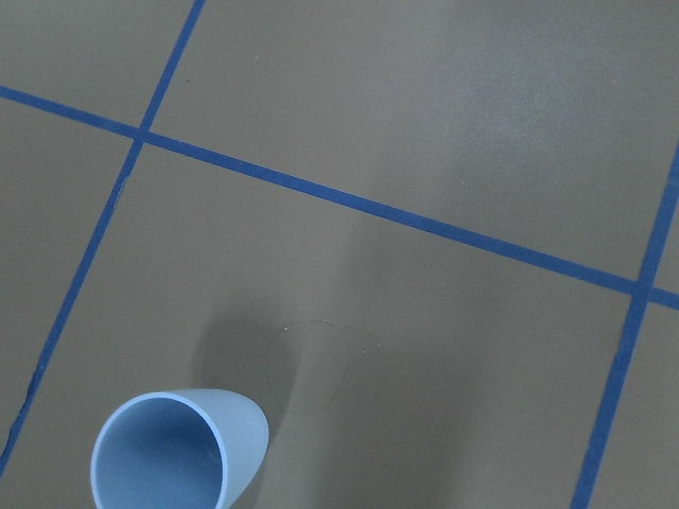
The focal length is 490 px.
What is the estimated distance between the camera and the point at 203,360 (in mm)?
374

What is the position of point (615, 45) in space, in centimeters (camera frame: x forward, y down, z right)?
(35.7, -15.2, 20.2)

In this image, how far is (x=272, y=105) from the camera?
1.305ft

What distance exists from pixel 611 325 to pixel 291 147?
0.868 feet

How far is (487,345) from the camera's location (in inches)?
13.39

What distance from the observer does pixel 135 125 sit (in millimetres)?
418

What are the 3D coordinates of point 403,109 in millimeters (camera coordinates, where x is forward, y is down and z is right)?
(377, -110, 49)

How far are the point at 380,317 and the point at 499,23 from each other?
242mm

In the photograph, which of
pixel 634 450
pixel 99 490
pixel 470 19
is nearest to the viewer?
pixel 99 490

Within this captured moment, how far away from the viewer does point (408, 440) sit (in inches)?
13.36

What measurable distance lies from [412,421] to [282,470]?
0.327 ft

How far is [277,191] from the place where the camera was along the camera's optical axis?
1.264ft

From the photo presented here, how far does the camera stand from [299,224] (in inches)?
14.87

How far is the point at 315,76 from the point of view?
1.296 ft

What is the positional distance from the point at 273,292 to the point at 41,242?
0.691 feet

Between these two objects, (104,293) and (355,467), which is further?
(104,293)

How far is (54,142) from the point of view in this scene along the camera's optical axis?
16.90 inches

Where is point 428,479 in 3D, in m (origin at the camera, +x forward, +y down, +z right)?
(0.333, 0.155, 0.060)

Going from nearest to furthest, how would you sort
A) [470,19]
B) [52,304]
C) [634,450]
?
[634,450]
[470,19]
[52,304]

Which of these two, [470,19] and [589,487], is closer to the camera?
[589,487]

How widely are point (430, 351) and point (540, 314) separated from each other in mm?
80

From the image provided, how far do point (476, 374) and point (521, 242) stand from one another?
9.8 cm

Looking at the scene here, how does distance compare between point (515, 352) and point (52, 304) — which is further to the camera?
point (52, 304)
